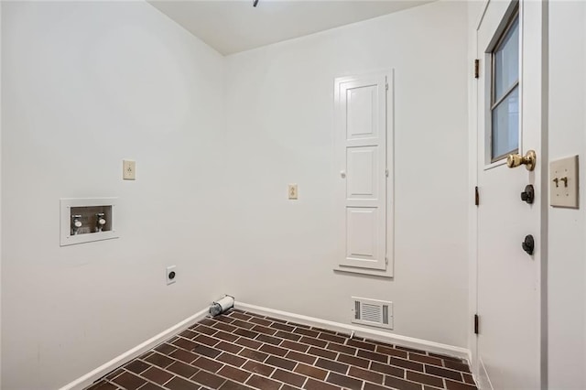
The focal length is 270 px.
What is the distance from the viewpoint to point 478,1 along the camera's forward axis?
4.80 feet

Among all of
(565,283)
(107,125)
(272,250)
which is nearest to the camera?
(565,283)

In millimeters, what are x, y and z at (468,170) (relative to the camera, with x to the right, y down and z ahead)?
(1123, -155, 1718)

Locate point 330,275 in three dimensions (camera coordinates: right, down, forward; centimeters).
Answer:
(29, 63, 212)

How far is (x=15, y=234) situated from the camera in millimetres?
1232

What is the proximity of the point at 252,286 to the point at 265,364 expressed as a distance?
0.82 meters

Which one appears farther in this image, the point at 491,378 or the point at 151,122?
the point at 151,122

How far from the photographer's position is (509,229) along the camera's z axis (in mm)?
1019

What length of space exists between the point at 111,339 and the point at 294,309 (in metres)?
1.28

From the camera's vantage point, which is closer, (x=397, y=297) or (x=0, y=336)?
(x=0, y=336)

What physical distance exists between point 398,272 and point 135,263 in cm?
181

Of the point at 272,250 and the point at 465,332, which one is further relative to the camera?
the point at 272,250

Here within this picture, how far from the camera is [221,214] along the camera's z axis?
8.22 feet

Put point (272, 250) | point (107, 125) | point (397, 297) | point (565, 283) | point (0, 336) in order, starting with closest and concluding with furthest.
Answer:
point (565, 283), point (0, 336), point (107, 125), point (397, 297), point (272, 250)

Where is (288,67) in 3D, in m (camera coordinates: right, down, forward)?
(-0.03, -1.08, 2.26)

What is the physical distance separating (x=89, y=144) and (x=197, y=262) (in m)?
1.18

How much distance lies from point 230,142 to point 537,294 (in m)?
2.32

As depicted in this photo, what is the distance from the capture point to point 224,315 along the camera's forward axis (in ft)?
7.70

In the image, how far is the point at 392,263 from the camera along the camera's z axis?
1917 mm

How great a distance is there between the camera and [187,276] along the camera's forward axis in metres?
2.17

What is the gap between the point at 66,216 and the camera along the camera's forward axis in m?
1.42

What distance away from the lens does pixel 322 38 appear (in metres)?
2.14

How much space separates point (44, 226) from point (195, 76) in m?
1.53
